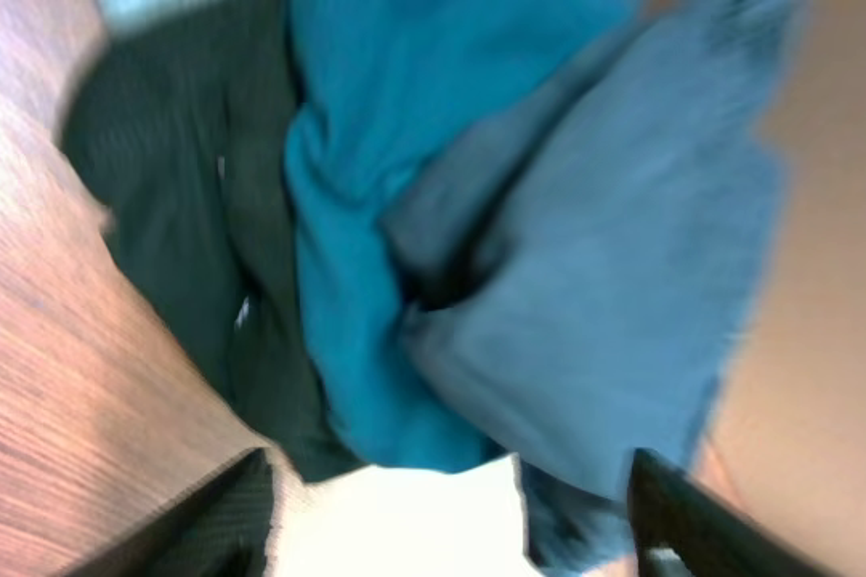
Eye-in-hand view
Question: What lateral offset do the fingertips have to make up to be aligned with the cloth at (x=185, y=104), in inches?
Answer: Left: 4.1in.

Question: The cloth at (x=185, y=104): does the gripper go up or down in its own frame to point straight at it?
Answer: Up.

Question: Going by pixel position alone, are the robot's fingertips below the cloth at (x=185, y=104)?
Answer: Yes.

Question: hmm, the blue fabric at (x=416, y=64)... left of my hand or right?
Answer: Left.

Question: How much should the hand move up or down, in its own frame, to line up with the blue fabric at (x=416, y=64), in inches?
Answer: Up: 2.4in.

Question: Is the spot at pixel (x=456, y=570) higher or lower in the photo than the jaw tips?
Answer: Lower.

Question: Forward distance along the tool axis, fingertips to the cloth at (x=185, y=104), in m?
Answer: Roughly 0.141m.

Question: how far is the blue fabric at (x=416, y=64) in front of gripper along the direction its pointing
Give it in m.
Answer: Roughly 0.143m.

